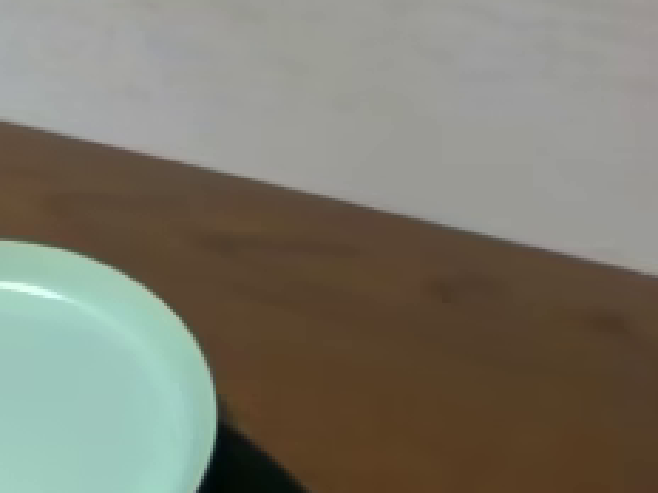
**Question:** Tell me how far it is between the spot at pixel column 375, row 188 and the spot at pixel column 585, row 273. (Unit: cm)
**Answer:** around 13.7 cm

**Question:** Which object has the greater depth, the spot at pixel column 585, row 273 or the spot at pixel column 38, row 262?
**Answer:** the spot at pixel column 585, row 273

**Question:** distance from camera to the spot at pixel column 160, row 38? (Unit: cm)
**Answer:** around 57.6 cm

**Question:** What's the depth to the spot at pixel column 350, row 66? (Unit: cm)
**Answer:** around 56.7 cm

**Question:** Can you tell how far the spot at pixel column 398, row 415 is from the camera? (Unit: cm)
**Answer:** around 42.8 cm

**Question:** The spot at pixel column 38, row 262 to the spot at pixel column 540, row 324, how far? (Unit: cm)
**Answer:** around 27.7 cm

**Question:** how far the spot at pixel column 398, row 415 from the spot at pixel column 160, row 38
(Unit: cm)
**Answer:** around 29.0 cm

